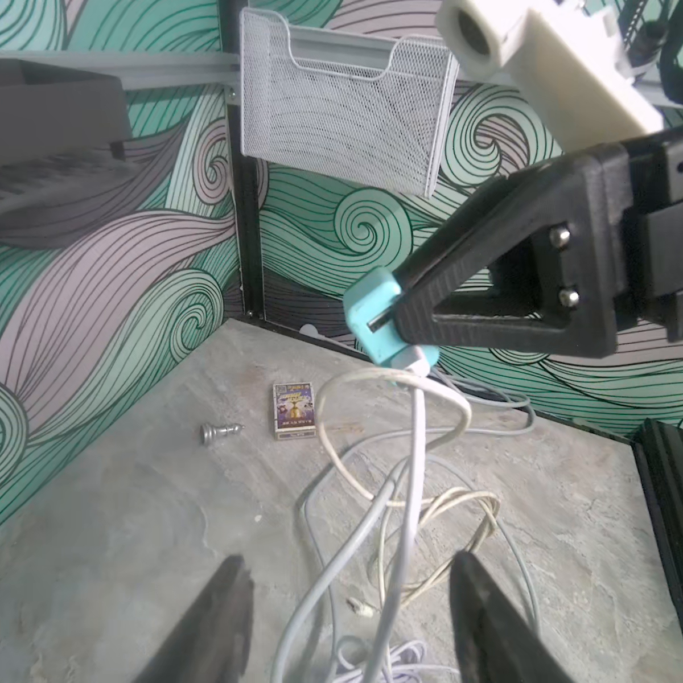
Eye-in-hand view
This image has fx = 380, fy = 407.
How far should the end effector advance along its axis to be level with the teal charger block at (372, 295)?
7.9 centimeters.

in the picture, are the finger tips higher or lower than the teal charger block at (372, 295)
Lower.

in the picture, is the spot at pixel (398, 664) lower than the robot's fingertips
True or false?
True.

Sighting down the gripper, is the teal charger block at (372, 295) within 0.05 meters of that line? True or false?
True.

